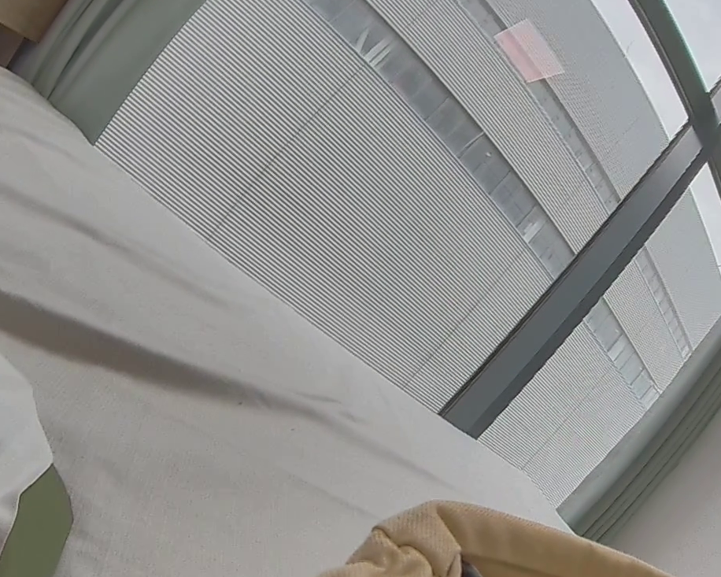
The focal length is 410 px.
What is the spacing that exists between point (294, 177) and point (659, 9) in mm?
1459

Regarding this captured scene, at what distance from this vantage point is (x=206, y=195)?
1.008m

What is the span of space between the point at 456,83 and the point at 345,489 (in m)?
1.126

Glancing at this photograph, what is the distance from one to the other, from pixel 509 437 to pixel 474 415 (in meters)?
0.196

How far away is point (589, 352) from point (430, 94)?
1.037m

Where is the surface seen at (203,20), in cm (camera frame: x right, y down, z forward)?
(-39.9, -66.5, 91.3)

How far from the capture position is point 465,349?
1.323 metres

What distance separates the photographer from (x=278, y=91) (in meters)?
1.005

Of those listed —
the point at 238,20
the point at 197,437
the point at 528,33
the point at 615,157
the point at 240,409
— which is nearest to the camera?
the point at 197,437

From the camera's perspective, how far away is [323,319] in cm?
115.6

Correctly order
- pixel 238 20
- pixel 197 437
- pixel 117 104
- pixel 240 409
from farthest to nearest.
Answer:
1. pixel 238 20
2. pixel 117 104
3. pixel 240 409
4. pixel 197 437

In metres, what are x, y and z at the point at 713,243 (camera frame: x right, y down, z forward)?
(1.604, -0.267, 1.466)

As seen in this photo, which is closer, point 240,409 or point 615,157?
point 240,409

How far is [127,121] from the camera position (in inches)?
36.08

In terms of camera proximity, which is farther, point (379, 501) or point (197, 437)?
point (379, 501)

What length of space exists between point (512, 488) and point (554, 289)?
0.724 meters

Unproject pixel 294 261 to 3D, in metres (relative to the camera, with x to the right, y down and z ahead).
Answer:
(-0.176, -0.073, 1.104)

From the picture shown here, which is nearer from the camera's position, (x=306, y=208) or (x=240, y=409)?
(x=240, y=409)

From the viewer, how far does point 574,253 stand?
1.353 meters

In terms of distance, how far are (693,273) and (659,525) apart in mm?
1163

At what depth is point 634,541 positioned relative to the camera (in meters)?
1.360

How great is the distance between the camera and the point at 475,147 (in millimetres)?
1172

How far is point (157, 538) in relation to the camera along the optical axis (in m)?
0.186
